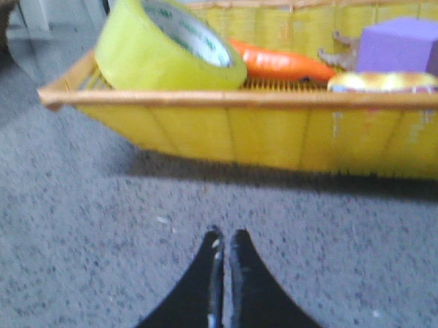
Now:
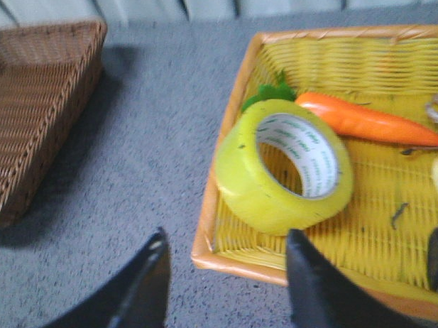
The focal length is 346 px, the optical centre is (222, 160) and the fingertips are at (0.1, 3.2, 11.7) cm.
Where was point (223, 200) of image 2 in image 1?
[99, 69]
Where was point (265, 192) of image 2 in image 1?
[143, 26]
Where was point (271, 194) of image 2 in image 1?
[149, 27]
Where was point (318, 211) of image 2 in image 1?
[205, 66]
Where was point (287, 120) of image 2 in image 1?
[183, 20]
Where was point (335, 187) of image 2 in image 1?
[227, 66]
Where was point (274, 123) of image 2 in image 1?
[171, 22]
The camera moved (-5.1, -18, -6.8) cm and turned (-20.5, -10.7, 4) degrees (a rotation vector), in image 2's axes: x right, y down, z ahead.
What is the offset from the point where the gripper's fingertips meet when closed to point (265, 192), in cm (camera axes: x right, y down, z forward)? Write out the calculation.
In image 1: (143, 26)
Lens distortion: small
Without the rotation = (143, 26) rotated by (20.5, 10.7, -4) degrees = (183, -135)
Disparity in y = -135 - 192 = -327 px
Pixels from centre = -135 - 160 = -295 px
Depth = (focal length * move down - pixels from centre * move ahead) / disparity = (346 * (-18) - (-295) * (-6.8)) / (-327) = (-6228 - 2006) / (-327) = -8234 / (-327) = 25.2 cm
Right of the camera = (x - centre x) * depth / focal length = (265 - 222) * 25.2 / 346 = 3.1 cm
Down from the camera = (y - centre y) * depth / focal length = (192 - 160) * 25.2 / 346 = 2.3 cm
From the fingertips = (right, down, depth) - fingertips = (3.1, 2.3, 25.2) - (0.1, 3.2, 11.7) = (3.0, -0.9, 13.5) cm
Is that point where the fingertips would close? no
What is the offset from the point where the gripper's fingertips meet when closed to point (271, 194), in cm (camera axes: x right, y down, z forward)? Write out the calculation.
In image 1: (149, 27)
Lens distortion: small
Without the rotation = (149, 27) rotated by (20.5, 10.7, -4) degrees = (190, -135)
Disparity in y = -135 - 194 = -329 px
Pixels from centre = -135 - 160 = -295 px
Depth = (focal length * move down - pixels from centre * move ahead) / disparity = (346 * (-18) - (-295) * (-6.8)) / (-329) = (-6228 - 2006) / (-329) = -8234 / (-329) = 25.0 cm
Right of the camera = (x - centre x) * depth / focal length = (271 - 222) * 25.0 / 346 = 3.5 cm
Down from the camera = (y - centre y) * depth / focal length = (194 - 160) * 25.0 / 346 = 2.5 cm
From the fingertips = (right, down, depth) - fingertips = (3.5, 2.5, 25.0) - (0.1, 3.2, 11.7) = (3.4, -0.7, 13.3) cm
Is that point where the fingertips would close? no
